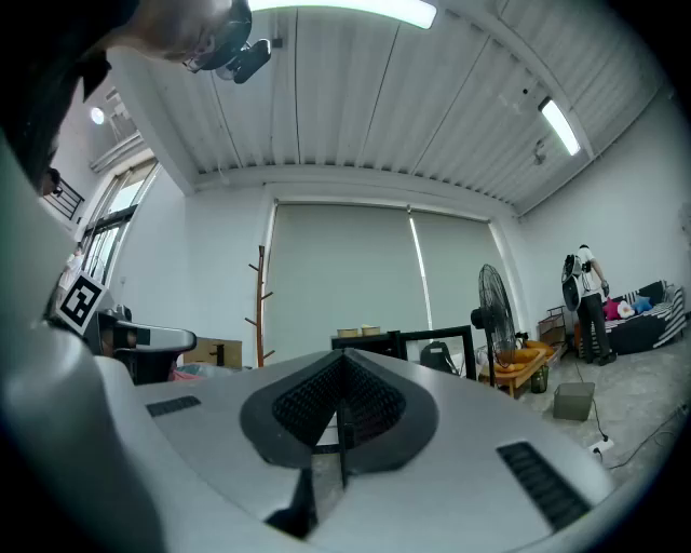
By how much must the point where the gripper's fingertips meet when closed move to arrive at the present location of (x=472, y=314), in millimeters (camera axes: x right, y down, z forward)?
(995, 286, 974)

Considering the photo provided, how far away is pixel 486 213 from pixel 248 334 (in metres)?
3.61

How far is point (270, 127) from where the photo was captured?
47.99 inches

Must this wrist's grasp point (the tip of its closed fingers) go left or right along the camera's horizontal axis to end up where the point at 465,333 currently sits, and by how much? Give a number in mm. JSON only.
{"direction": "right", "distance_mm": 535}

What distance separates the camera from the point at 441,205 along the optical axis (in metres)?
2.04

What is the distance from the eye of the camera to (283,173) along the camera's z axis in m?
1.63

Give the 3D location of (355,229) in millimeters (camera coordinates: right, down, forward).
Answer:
(103, -490, 1851)

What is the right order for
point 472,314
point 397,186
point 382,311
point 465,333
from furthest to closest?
point 397,186 → point 382,311 → point 472,314 → point 465,333

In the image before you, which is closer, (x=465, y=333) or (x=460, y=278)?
(x=465, y=333)

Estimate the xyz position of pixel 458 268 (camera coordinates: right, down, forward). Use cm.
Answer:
(146.5, -4.6, 190.7)

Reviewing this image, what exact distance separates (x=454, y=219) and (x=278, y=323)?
2714mm

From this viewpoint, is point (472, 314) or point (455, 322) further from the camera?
point (455, 322)

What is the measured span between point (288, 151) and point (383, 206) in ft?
4.34

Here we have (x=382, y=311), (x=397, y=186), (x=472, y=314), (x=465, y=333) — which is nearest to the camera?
(x=465, y=333)

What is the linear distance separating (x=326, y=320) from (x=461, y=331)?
1145 mm

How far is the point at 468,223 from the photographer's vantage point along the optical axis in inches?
87.21

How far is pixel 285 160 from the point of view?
1.62m

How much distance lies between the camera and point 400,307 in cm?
164.7

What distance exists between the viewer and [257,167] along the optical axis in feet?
5.32

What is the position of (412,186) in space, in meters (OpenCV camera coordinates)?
(0.858, -1.112, 1.897)

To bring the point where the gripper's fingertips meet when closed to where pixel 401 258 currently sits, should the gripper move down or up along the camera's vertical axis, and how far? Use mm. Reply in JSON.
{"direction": "up", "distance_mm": 205}

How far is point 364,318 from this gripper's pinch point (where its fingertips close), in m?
1.52

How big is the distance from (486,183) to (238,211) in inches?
136.00

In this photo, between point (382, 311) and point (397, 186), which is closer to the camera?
point (382, 311)

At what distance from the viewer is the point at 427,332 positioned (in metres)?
0.73

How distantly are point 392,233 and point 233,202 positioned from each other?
6.213 ft

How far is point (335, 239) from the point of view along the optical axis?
1773mm
